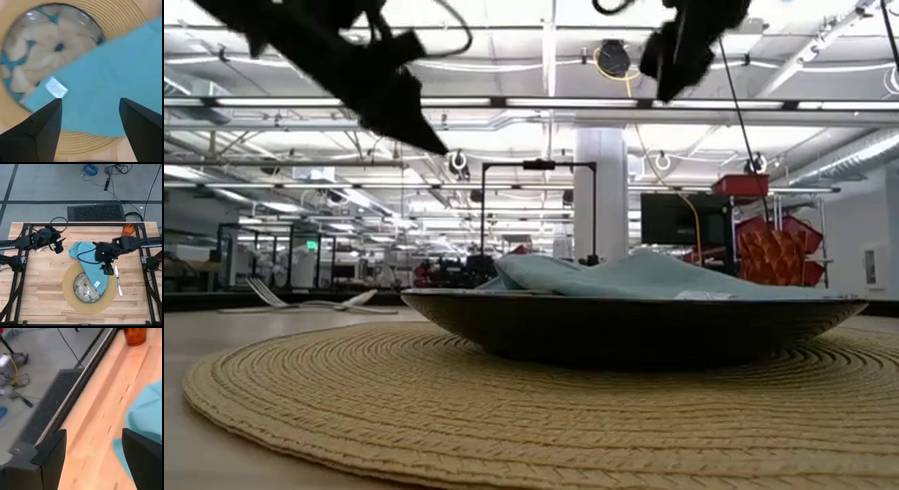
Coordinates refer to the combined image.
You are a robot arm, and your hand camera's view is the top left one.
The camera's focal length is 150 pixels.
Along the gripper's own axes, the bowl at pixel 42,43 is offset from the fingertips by 78 millimeters to the left, 11 millimeters up and 215 millimeters forward.
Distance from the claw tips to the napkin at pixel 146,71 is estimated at 188 millimeters.
